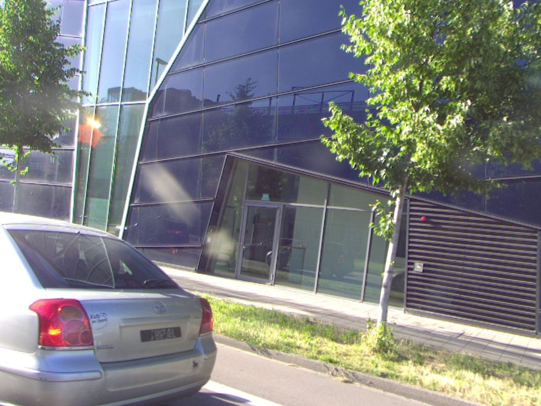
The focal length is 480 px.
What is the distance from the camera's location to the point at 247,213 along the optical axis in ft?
46.8

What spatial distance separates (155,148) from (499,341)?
11642 millimetres

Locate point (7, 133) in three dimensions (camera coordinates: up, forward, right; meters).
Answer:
(1.51, 11.20, -6.02)

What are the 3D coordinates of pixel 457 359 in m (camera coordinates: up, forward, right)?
(-2.25, 6.94, 2.80)

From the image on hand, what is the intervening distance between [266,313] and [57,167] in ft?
43.3

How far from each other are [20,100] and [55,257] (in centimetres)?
942

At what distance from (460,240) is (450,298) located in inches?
85.0

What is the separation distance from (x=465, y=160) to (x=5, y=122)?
32.2ft

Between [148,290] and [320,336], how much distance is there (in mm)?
4745

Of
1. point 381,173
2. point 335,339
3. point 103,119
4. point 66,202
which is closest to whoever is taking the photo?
point 381,173

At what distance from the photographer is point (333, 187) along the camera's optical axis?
1478cm

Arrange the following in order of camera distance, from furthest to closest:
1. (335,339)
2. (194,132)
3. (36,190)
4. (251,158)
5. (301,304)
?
(36,190) → (194,132) → (251,158) → (301,304) → (335,339)

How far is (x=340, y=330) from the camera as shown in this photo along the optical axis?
834 centimetres

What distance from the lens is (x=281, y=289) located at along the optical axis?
515 inches

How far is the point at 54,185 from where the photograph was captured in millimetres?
18776

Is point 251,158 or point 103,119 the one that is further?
point 103,119

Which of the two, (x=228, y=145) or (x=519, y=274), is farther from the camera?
(x=228, y=145)

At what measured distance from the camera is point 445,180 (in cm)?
707

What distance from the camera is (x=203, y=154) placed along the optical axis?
14880mm

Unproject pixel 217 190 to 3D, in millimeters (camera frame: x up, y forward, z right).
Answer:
(345, 14467, -1599)

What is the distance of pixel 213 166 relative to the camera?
14.6 m

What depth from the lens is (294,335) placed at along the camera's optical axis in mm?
7571

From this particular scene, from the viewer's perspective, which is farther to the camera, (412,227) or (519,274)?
(412,227)
